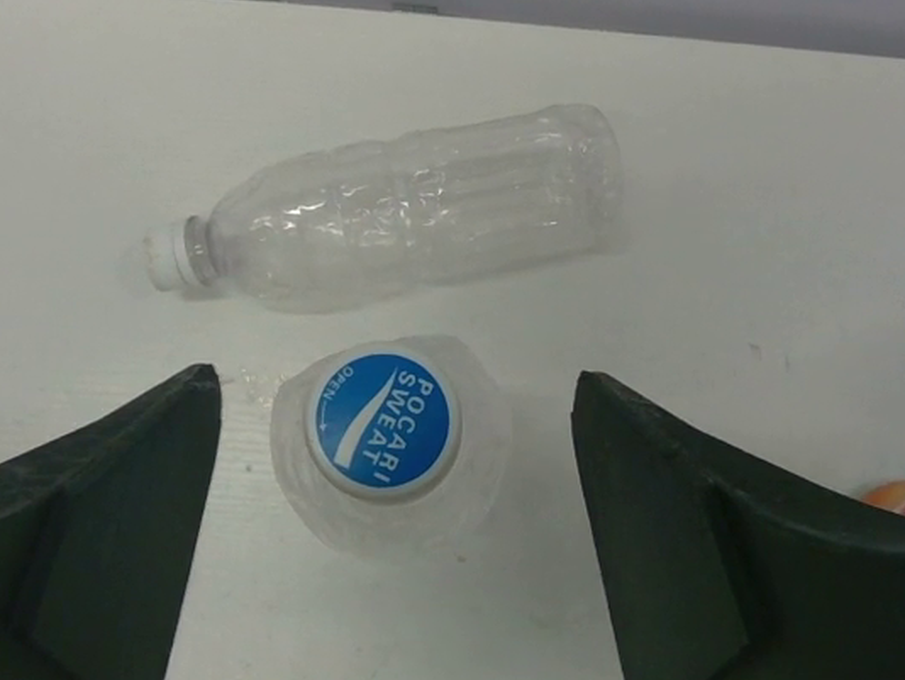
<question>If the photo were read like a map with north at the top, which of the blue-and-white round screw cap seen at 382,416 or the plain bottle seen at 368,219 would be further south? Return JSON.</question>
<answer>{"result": "the blue-and-white round screw cap"}</answer>
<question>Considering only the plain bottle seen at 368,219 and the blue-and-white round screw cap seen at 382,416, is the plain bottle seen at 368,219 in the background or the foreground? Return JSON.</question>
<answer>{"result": "the background"}</answer>
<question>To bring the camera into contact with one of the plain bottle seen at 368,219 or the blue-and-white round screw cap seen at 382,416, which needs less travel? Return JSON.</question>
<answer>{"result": "the blue-and-white round screw cap"}</answer>
